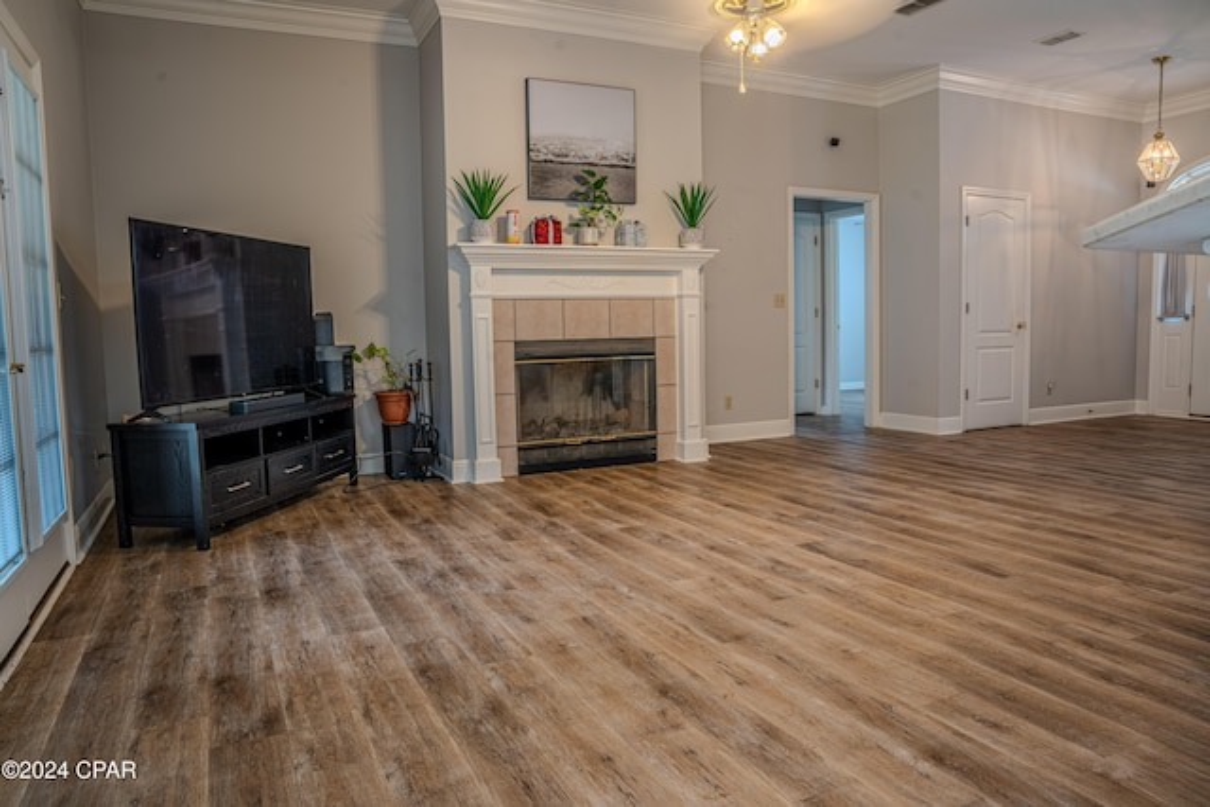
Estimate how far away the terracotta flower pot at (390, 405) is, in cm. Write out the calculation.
Edges: (377, 407), (411, 407)
True size ≈ 22.2 cm
Apparent size = 411 - 377 = 34 px
Focal length ≈ 790 px
Depth = focal length · true size / apparent size = 790 · 22.2 / 34 = 515.8 cm
